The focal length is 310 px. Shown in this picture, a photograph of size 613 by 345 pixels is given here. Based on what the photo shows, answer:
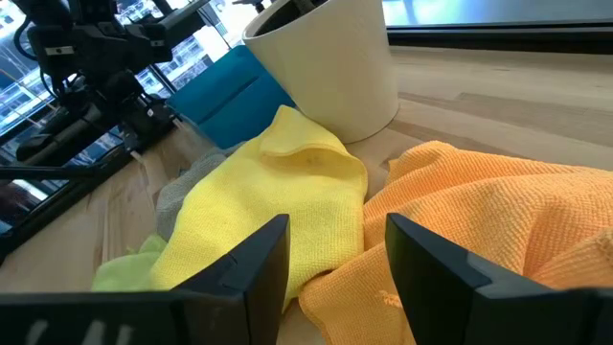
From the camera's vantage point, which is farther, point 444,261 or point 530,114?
point 530,114

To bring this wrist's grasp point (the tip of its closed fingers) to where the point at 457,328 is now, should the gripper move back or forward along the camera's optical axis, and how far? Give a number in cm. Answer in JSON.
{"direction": "back", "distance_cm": 4.5}

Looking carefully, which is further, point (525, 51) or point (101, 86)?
point (101, 86)

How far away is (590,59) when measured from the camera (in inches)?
10.24

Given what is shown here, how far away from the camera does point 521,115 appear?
9.98 inches

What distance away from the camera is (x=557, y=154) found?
215 mm

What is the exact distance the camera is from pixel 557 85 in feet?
0.84

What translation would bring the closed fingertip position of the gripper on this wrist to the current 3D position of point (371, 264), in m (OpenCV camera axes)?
(0.022, 0.030, 0.057)

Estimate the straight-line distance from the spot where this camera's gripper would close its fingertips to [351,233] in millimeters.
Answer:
101

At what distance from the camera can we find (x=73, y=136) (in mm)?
628

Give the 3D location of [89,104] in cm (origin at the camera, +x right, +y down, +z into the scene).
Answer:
(-44.4, -13.8, 61.6)

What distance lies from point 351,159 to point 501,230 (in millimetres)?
154

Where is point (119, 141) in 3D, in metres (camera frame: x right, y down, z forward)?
(-0.421, -0.071, 0.676)

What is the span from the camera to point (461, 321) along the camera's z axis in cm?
6.2

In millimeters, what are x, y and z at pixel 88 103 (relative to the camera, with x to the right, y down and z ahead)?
(-444, -141, 613)

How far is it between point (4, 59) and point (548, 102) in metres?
2.46

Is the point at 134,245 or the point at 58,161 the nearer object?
the point at 134,245

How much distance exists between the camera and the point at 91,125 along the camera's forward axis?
2.081 ft

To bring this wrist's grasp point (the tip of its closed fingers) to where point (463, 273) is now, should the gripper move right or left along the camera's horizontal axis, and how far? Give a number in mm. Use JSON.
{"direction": "right", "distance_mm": 21}

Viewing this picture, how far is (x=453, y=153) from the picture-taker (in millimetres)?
205

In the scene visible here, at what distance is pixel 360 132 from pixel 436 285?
262mm

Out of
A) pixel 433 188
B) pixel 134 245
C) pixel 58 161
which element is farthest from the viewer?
pixel 58 161

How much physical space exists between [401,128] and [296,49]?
13.2 centimetres

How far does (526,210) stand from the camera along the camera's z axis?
0.485 feet

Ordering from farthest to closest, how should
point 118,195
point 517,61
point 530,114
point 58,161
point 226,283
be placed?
point 58,161 → point 118,195 → point 517,61 → point 530,114 → point 226,283

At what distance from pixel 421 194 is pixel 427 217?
0.03 meters

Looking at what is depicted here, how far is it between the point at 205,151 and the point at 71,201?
1.195ft
